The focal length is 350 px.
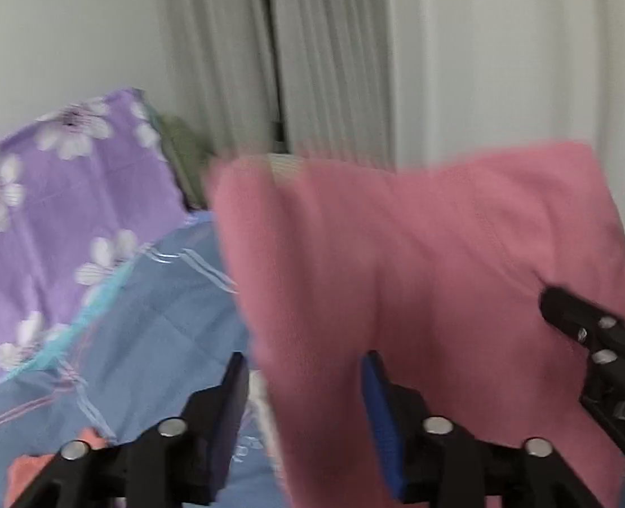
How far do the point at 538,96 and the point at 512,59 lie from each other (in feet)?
0.264

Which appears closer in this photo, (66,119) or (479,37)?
(479,37)

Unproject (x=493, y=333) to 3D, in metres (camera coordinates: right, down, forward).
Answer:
(0.082, 0.035, 0.138)

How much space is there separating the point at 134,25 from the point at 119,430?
1.317m

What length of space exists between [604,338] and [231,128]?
1178 mm

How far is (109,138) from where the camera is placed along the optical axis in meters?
0.834

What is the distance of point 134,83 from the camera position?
3.387 ft

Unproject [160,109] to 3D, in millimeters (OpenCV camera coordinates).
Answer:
(-565, -552, 1143)

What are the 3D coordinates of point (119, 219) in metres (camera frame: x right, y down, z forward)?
(-0.510, -0.098, 0.819)

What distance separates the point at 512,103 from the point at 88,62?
1.237m

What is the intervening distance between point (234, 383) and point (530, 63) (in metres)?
0.669

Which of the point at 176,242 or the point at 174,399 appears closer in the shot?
the point at 174,399

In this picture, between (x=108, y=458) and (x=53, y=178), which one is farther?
(x=53, y=178)

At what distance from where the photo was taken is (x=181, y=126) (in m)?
1.030

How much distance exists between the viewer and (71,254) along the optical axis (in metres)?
0.724

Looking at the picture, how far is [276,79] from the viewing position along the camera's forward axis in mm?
915

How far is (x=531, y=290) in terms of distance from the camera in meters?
0.142

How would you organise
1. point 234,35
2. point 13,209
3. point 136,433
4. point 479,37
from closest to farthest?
point 136,433
point 479,37
point 13,209
point 234,35

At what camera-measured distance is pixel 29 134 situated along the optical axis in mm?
684

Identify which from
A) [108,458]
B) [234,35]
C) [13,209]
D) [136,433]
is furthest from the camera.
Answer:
[234,35]

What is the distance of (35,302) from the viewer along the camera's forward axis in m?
0.632

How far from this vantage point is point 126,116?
0.874 m

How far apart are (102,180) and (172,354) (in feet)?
2.054
